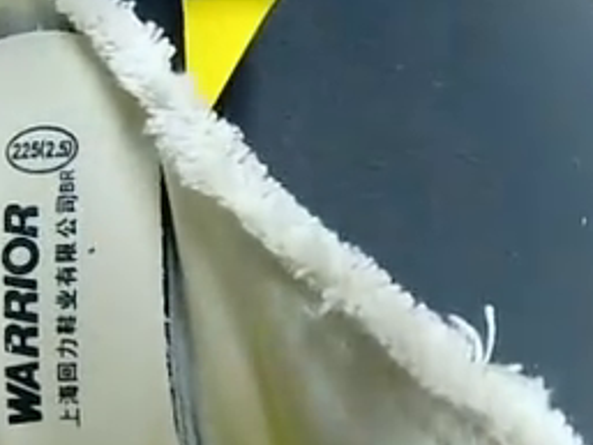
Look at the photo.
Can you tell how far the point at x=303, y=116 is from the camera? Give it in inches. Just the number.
5.7
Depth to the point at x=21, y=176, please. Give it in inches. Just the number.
3.7
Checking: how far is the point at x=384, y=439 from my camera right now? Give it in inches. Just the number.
2.7
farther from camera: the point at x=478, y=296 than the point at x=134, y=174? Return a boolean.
True
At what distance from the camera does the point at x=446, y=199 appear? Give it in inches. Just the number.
5.9
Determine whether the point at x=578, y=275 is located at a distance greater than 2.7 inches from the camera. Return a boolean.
True
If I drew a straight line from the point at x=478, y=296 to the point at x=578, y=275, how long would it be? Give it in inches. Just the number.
1.9
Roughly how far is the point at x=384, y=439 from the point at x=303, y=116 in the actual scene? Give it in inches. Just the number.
3.9
